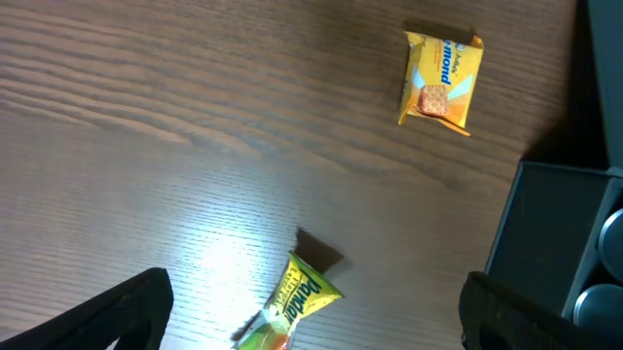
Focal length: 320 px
Find the distance between the spot at x=494, y=218 and the spot at x=440, y=322.
1: 25 centimetres 2: 11 centimetres 3: 17 centimetres
2
Is the camera closer to the spot at x=548, y=225 than to the spot at x=494, y=218?
1: Yes 2: No
1
Camera-to-spot at x=296, y=180 range?
1: 9 centimetres 2: 27 centimetres 3: 16 centimetres 4: 5 centimetres
2
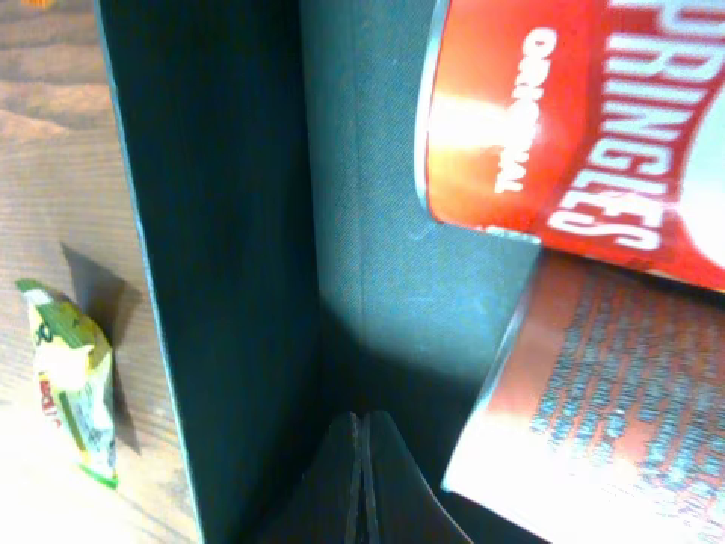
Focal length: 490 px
Find the distance between the spot at x=183, y=324 and the spot at x=15, y=210.
1: 68 centimetres 2: 12 centimetres 3: 21 centimetres 4: 38 centimetres
3
Is the camera closer to the spot at x=549, y=408 than to the spot at x=15, y=210?
1: Yes 2: No
1
Camera-to-spot at x=491, y=389 range?
1: 5 centimetres 2: 1 centimetre 3: 10 centimetres 4: 2 centimetres
3
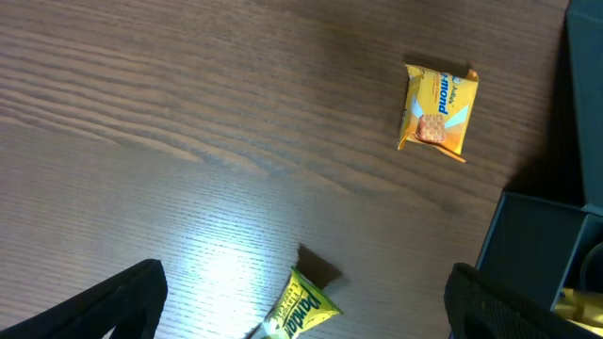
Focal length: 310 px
Find the distance between the spot at x=448, y=236 and the spot at x=382, y=68.
1: 8 centimetres 2: 16 centimetres
2
Camera-to-spot at x=448, y=236 range?
1: 14 centimetres 2: 20 centimetres 3: 9 centimetres 4: 28 centimetres
4
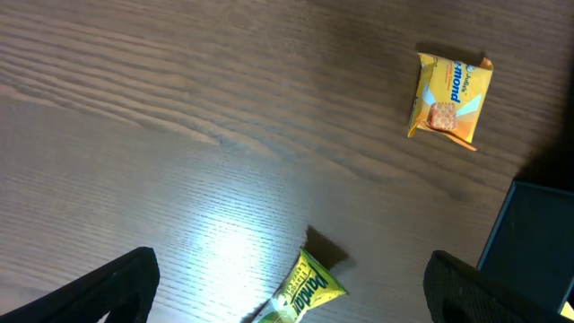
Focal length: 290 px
Find the distance between the spot at x=73, y=55 and the spot at x=495, y=127.
1: 24 centimetres 2: 40 centimetres
2
Camera-to-spot at x=221, y=135 range?
1: 13 centimetres 2: 27 centimetres
2
